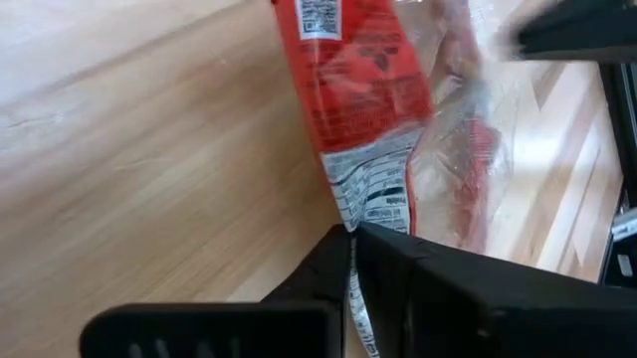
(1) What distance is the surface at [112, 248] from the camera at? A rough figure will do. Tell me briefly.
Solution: It's 10 centimeters away.
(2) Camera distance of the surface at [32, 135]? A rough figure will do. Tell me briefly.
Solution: Estimated at 9 centimeters.
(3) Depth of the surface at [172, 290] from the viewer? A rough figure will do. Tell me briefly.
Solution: The surface at [172, 290] sits about 11 centimeters away.
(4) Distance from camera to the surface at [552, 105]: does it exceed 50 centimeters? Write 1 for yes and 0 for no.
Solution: 0
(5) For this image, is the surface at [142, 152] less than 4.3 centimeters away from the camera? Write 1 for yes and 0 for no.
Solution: 0
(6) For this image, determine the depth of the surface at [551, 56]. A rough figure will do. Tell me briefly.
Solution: That's 11 centimeters.
